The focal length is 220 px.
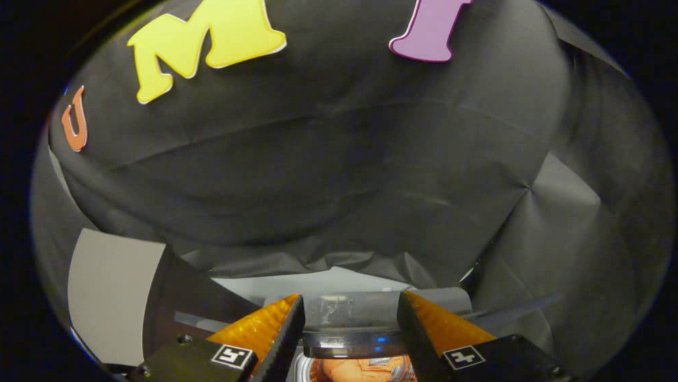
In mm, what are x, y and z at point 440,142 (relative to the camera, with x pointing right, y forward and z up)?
(244, 486, 144)

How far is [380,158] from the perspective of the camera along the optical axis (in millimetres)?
542

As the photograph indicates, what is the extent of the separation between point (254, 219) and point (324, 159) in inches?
13.73

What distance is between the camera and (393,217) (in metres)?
0.729

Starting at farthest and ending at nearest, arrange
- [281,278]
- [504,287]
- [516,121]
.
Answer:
[281,278] → [504,287] → [516,121]

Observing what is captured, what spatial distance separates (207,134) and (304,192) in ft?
1.051

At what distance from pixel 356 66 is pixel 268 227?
2.074ft

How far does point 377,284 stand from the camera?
1.007 metres

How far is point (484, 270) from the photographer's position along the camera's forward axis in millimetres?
574

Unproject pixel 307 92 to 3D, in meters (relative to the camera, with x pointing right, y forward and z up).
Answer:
(-0.062, 0.363, 0.211)

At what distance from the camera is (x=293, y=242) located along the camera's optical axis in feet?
2.953

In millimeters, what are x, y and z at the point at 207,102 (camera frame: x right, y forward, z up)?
(-250, 323, 198)

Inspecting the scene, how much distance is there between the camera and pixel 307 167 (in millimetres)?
530

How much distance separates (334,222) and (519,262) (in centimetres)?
63.8

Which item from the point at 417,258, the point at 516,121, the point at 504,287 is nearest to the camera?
the point at 516,121

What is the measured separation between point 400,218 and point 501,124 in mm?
483

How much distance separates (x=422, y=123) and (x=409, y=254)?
0.655 metres

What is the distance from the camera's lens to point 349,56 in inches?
12.20

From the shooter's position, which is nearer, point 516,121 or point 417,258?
point 516,121

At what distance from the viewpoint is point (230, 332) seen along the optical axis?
0.265 feet

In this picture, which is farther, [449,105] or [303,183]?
[303,183]

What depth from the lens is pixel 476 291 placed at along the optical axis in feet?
1.989

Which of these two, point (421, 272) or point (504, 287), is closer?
point (504, 287)
